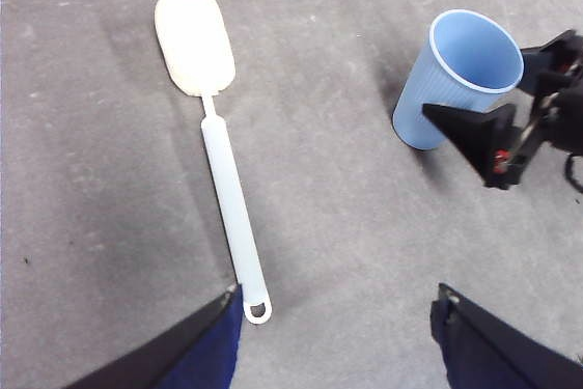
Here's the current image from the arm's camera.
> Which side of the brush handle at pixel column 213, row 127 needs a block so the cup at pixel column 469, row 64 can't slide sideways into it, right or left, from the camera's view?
right
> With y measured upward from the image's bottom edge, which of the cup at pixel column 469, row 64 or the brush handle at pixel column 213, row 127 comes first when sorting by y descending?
the cup
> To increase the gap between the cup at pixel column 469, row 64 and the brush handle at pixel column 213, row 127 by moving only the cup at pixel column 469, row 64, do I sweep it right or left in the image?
right
